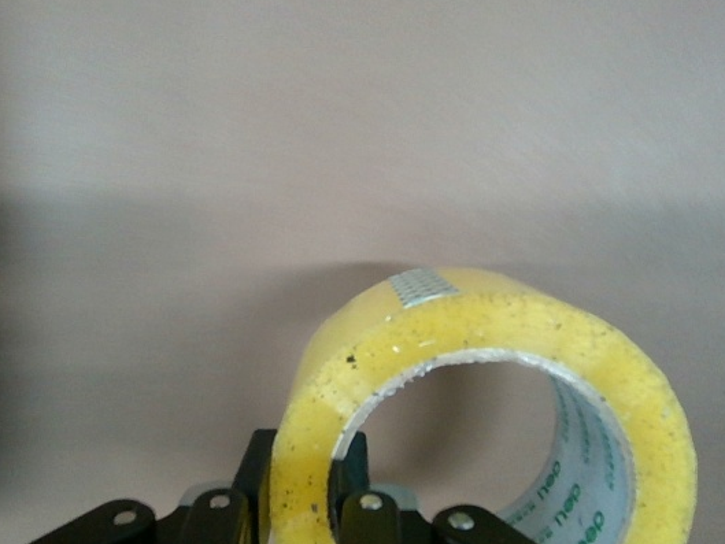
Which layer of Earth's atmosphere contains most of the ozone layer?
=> The stratosphere
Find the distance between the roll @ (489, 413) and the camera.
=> about 0.234 m
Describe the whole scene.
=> A black gripper holds a roll of yellowish packing tape by its rim, with one finger inside the ring. The inside of the roll has green printed lettering on a pale core. Behind it is a plain, pale surface with soft shadows.
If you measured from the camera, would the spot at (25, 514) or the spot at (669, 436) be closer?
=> the spot at (669, 436)
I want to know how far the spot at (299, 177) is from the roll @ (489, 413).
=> about 0.130 m
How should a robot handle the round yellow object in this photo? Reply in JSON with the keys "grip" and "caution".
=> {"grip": "Pinch the ring wall with one finger inside the hole and one outside", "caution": "Avoid touching the sticky loose end"}
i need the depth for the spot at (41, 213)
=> about 0.209 m
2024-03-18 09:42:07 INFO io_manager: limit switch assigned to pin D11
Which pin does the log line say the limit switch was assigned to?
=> The limit switch was assigned to pin D11.
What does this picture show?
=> It shows a roll of yellow packing tape pinched between the black fingers of a gripper in front of a plain, pale background.
